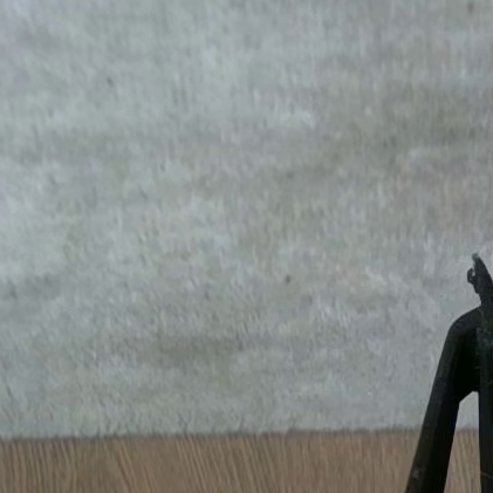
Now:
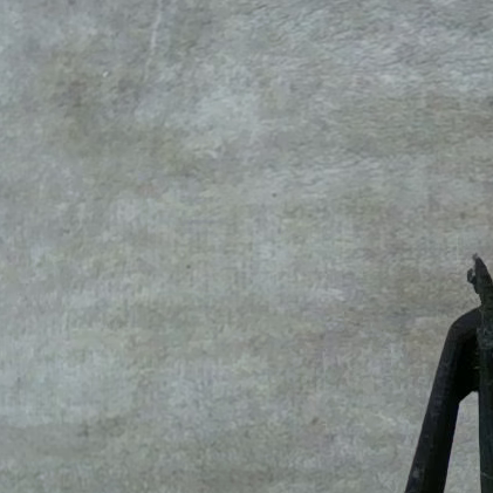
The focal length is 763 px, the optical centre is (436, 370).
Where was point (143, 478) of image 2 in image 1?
[90, 347]
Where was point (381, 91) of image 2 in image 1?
out of view
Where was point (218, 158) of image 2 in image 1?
out of view
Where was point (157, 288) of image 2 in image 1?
[73, 111]
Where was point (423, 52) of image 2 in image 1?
out of view
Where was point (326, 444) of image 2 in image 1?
[303, 307]
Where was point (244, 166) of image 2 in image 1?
out of view
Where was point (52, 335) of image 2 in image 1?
out of view
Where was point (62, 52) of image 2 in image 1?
out of view
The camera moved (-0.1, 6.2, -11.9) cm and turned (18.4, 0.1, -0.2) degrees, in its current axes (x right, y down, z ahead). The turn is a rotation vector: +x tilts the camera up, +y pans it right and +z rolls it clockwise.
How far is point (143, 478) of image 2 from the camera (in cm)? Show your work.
Same point in image 1: (90, 347)
Lens distortion: small
With the camera's turn undone = (90, 347) rotated by (-18.4, -0.1, 0.2) degrees = (73, 597)
Disparity in y = 597 − 478 = 119 px
Pixels from centre = 597 − 370 = 227 px
Depth = (focal length × move down − pixels from centre × move ahead) / disparity = (763 × 6.2 − 227 × (-11.9)) / 119 = (4730.6 − (-2701.3)) / 119 = 7431.9 / 119 = 62.5 cm
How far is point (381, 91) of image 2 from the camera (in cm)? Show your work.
Same point in image 1: out of view, so can't triangulate
Estimated depth ≈ 61.7 cm
